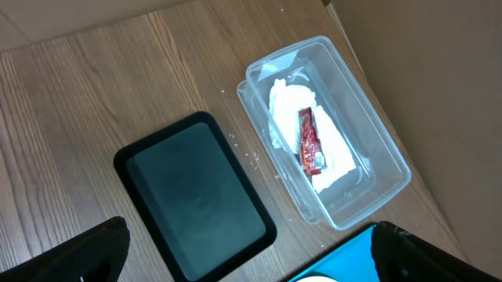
**Question:** how far do I still have to push forward to be even with the red wrapper at (x=312, y=161)
(in millimetres) Reply in plain English.
**Answer:** The gripper's remaining advance to be level with the red wrapper at (x=312, y=161) is 360 mm.

**Question:** What's the sideways correction so the jaws line up with the red wrapper at (x=312, y=161)? (in millimetres) Reply in plain English.
**Answer:** Taken left-right from the claw, the red wrapper at (x=312, y=161) is located 118 mm right.

